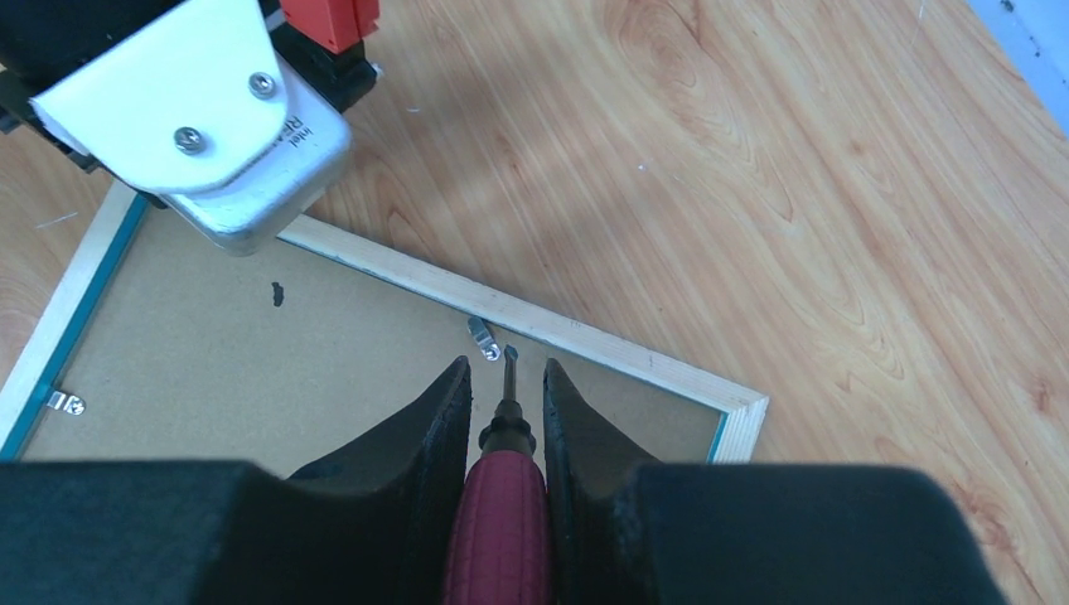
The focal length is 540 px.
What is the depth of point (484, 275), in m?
0.277
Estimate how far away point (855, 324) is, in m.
0.268
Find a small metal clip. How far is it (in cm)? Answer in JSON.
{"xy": [477, 327], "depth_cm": 26.3}
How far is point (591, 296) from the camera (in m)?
0.274
